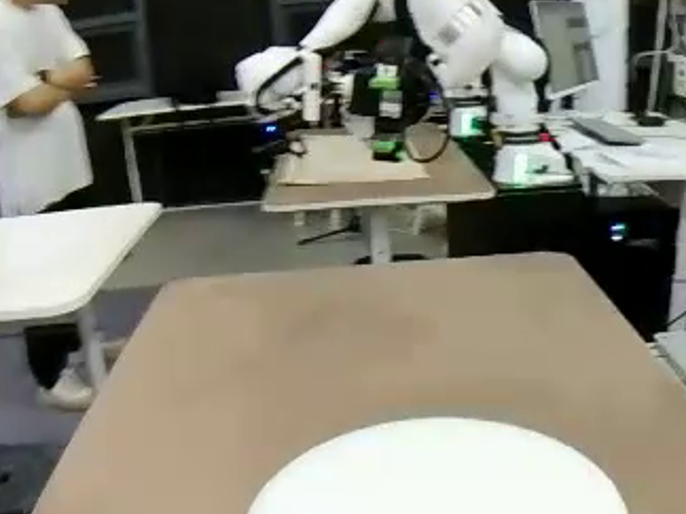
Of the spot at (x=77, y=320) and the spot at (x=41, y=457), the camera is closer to the spot at (x=77, y=320).
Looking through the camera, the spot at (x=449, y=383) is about 0.74 m away.
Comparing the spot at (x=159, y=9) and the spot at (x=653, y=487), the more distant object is the spot at (x=159, y=9).
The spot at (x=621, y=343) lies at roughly 0.79 m from the camera.
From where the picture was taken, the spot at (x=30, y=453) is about 1.52 m away.
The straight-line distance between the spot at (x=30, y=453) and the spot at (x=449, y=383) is 1.14 m.
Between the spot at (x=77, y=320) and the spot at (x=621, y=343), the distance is 0.88 m.
